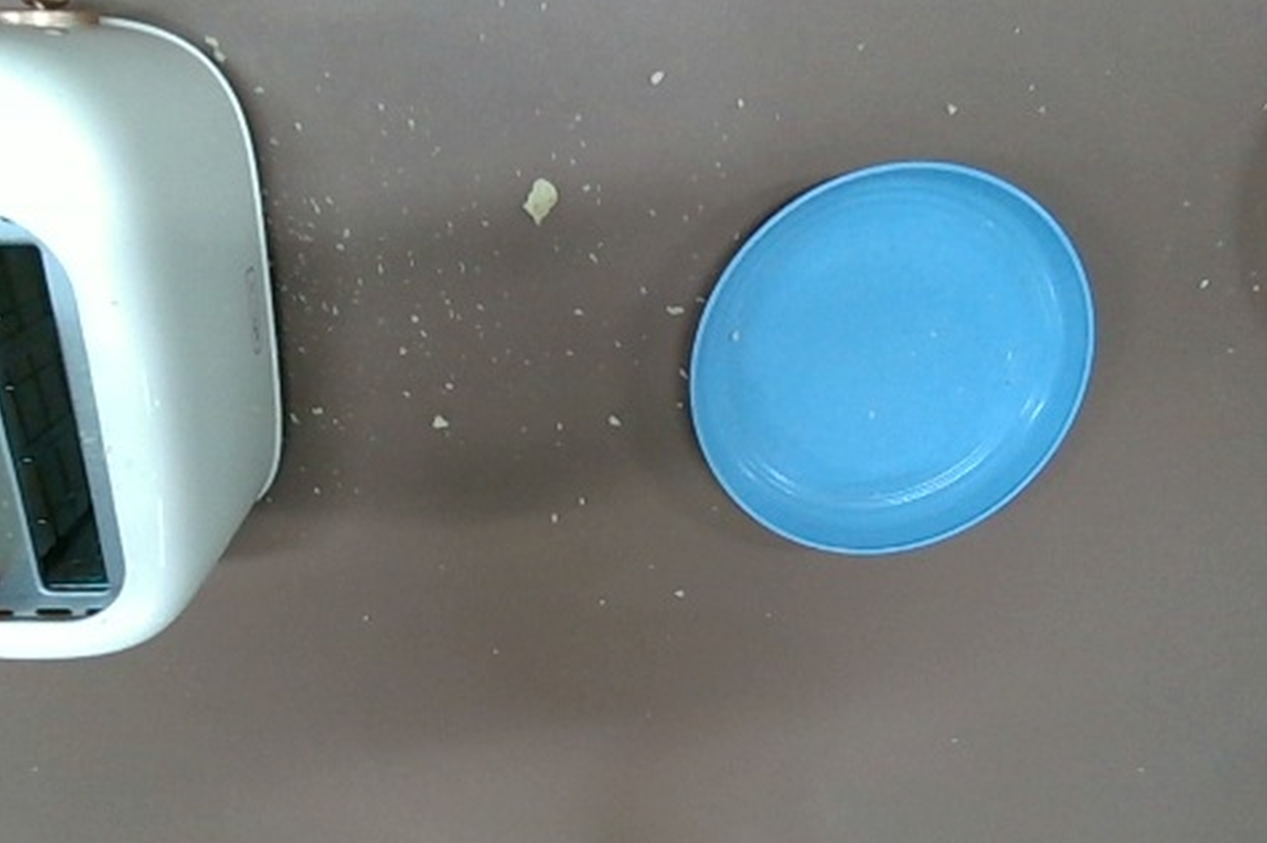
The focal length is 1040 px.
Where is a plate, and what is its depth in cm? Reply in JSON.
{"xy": [894, 342], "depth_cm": 51.4}
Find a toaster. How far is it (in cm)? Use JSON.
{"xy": [52, 156], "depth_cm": 31.8}
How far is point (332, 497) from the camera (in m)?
0.545
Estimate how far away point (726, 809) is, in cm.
64.7
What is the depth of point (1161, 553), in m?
0.577
